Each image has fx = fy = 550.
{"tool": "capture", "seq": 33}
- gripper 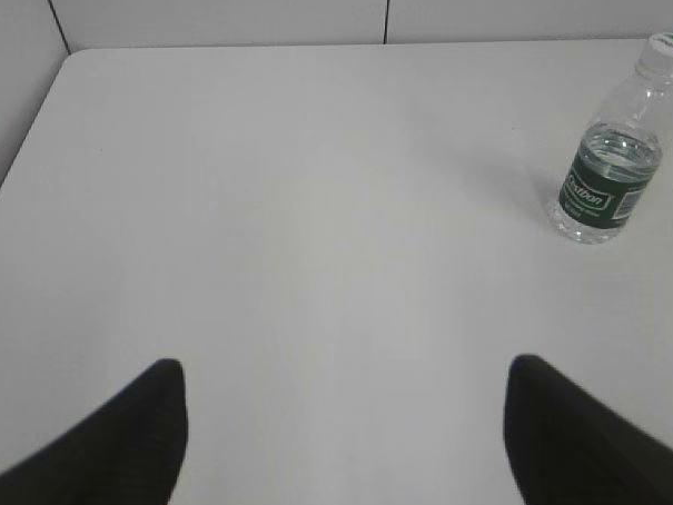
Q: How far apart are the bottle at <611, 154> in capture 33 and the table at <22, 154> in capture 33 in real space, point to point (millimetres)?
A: 538 mm
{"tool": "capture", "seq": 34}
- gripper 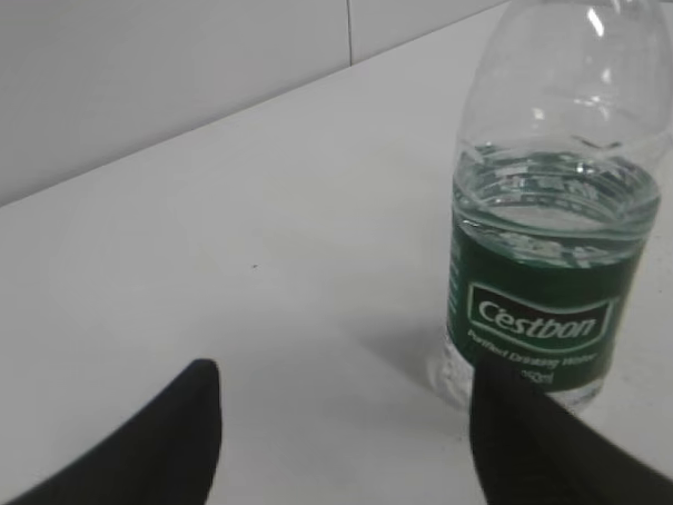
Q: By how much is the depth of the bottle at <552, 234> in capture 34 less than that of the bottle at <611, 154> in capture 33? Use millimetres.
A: 266 mm
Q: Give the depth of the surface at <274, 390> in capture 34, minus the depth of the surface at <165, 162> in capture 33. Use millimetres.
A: -321 mm
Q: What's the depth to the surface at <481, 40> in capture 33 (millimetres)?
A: 714 mm
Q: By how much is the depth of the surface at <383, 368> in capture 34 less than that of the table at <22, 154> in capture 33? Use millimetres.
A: 318 mm
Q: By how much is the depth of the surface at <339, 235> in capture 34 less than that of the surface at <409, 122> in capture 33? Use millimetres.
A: 285 mm
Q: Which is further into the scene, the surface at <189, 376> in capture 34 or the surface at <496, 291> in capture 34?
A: the surface at <496, 291> in capture 34
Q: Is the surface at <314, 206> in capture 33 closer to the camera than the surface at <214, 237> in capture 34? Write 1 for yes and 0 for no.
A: 0
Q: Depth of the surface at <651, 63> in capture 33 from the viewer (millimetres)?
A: 397 mm
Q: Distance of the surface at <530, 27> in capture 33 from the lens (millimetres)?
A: 703 mm
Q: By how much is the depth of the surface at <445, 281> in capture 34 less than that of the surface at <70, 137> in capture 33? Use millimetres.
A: 296 mm
